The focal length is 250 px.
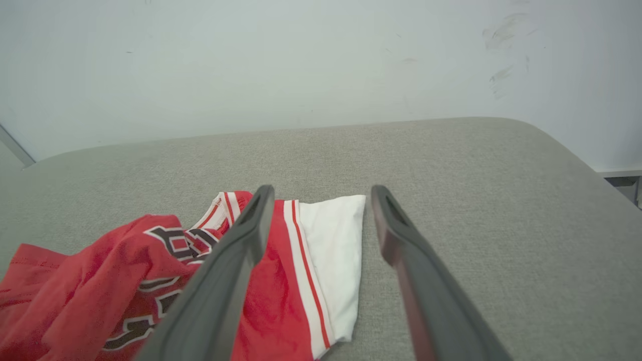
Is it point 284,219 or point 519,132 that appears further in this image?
point 519,132

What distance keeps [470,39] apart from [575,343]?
53.7 cm

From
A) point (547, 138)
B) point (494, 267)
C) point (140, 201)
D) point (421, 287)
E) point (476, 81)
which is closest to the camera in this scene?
point (421, 287)

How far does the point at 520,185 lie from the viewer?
0.941ft

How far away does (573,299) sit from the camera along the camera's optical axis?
0.606 ft

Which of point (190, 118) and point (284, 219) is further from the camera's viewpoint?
point (190, 118)

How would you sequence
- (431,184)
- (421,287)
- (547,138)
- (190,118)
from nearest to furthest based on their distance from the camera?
(421,287), (431,184), (547,138), (190,118)

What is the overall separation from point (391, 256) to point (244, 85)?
0.600m

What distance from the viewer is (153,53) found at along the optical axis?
1.832ft

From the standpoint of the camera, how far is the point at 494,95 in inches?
21.74

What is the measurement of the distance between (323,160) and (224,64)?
1.259ft

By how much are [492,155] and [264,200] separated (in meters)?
0.359

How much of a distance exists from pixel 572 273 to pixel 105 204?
1.804ft

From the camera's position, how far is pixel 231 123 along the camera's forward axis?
2.138 feet

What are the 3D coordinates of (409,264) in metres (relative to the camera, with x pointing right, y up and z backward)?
(0.027, -0.026, -0.073)

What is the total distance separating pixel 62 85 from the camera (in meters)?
0.622

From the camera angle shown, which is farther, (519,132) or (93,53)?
(93,53)

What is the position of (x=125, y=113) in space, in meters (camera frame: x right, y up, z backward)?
(-0.535, 0.180, -0.658)

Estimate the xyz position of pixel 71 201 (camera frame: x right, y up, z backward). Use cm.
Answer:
(-38.5, -3.7, -36.2)

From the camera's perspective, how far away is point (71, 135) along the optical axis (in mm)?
719

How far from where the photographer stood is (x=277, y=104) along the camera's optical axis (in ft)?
2.003

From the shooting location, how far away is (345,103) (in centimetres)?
59.5

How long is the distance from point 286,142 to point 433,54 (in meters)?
0.372
